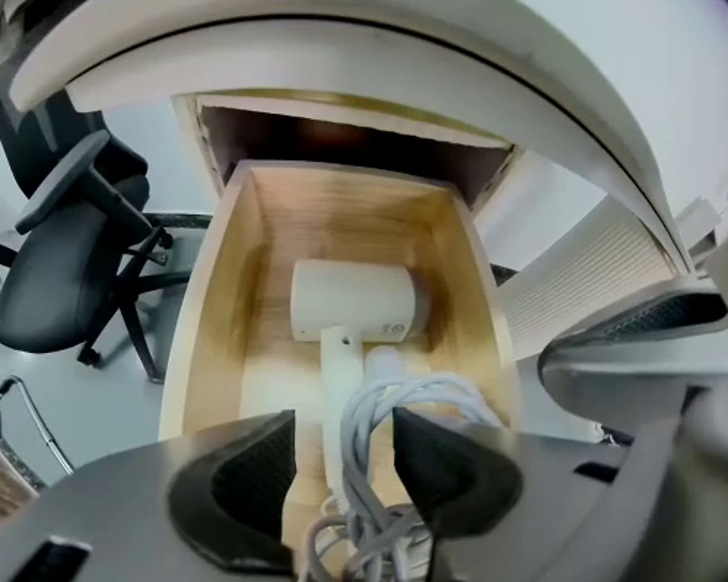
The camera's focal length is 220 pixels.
the point at column 413, row 292 camera depth:
7.0 inches
the drawer located at column 206, row 317 depth (from camera):
4.5 inches
further back: the point at column 330, row 102 or the dryer located at column 350, row 298:
the dryer located at column 350, row 298
the point at column 209, row 396 z distance from camera:
4.5 inches
the point at column 263, row 393 camera range:
7.0 inches
distance from the point at column 425, row 359 to the dryer located at column 350, row 298:
4.4 inches
depth of the point at column 451, row 264:
8.0 inches
nearest pick (the point at column 415, row 326, the point at column 425, row 359):
the point at column 415, row 326
